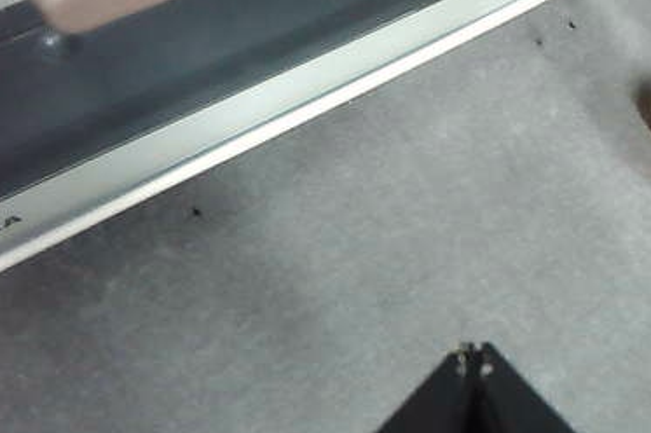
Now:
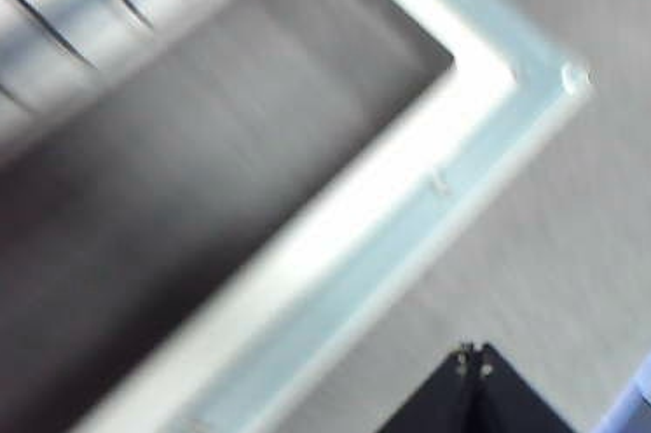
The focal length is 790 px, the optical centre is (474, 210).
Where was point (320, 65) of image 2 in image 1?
[488, 202]
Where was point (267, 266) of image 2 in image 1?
hidden
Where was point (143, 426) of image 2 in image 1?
out of view
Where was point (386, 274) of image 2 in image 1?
hidden
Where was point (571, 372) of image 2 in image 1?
out of view
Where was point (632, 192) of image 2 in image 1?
out of view
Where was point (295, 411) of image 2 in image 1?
out of view
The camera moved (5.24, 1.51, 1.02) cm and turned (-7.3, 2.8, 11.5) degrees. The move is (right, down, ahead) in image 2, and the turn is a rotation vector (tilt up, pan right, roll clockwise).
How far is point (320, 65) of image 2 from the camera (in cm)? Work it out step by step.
Match in image 1: (488, 202)
Lens distortion: small
With the camera's turn undone = (488, 202) rotated by (7.3, -2.8, -11.5) degrees = (437, 103)
Shift in x = 437 - 320 = 117 px
Pixels from centre = 437 - 474 = -37 px
Depth = (focal length * move right - pixels from centre * move ahead) / shift = (790 * 5.24 - (-37) * 1.02) / 117 = (4139.6 - (-37.74)) / 117 = 4177.34 / 117 = 35.7 cm
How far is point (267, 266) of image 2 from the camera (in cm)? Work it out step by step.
Match in image 1: hidden, so can't triangulate
Depth ≈ 28.5 cm
